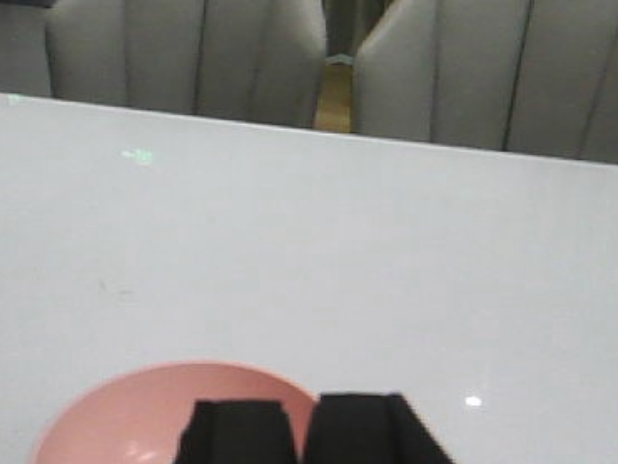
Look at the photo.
Does the surface at <19, 202> lie beyond 140 cm of the camera?

No

How much is the distance from the surface at <224, 408> to the surface at <114, 166>? Use a full sentence.

Measured point to point, the surface at <224, 408> and the surface at <114, 166> are 72.8 cm apart.

Is the distance from the camera to the surface at <114, 166> smaller than the distance from the camera to the surface at <224, 408>?

No

